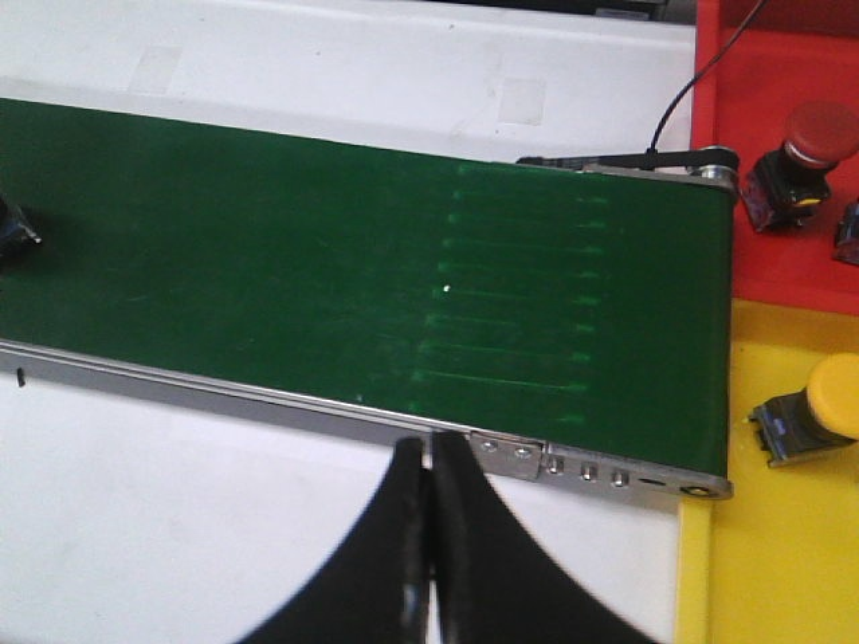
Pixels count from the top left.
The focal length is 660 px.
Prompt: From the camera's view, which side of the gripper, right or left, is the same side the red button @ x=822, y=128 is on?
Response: right

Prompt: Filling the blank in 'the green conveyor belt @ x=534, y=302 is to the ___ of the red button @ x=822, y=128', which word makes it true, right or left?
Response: left

